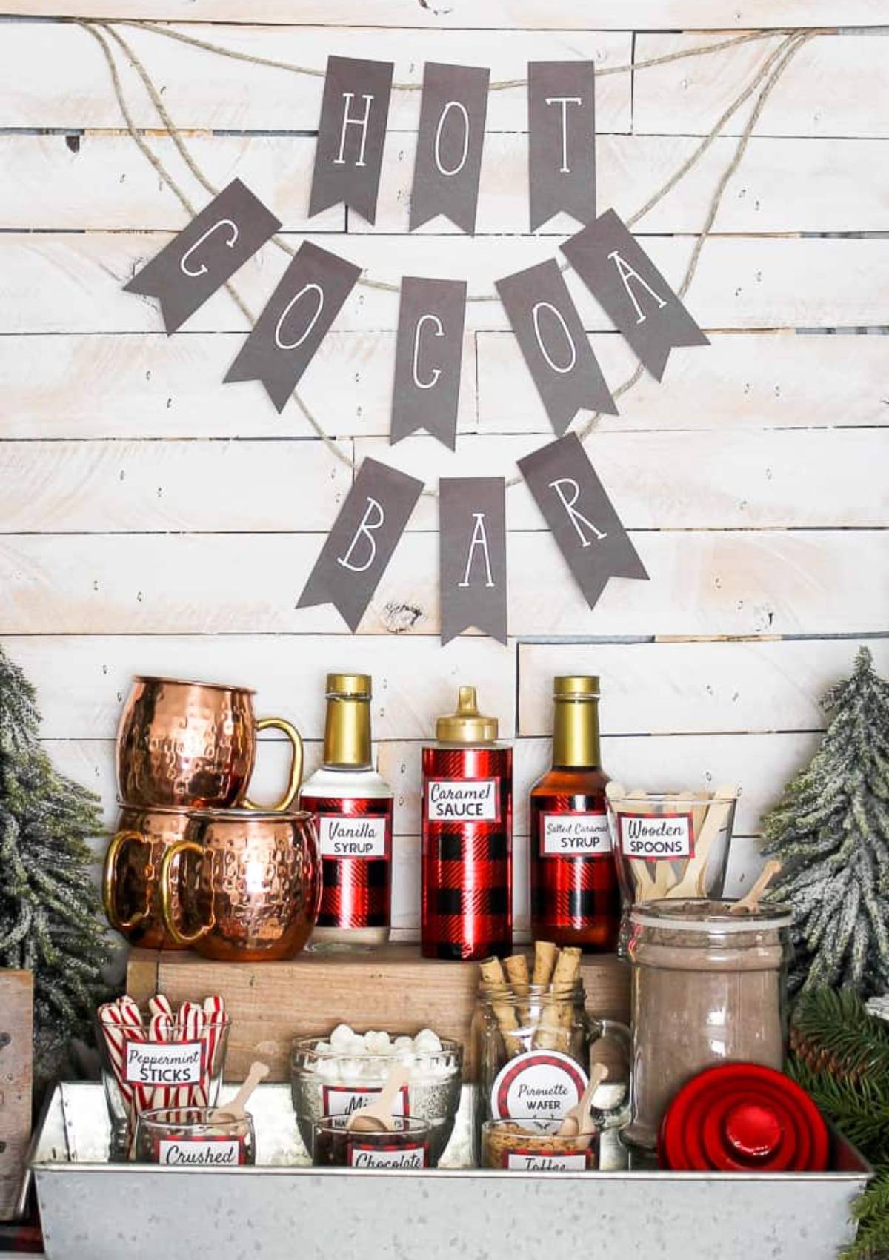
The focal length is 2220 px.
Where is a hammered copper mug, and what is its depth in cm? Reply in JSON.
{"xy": [192, 745], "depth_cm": 158.1}
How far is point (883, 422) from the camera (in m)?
1.725
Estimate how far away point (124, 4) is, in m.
1.723
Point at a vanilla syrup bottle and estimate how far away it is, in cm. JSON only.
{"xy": [352, 823], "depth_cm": 159.9}
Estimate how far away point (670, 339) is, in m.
1.716
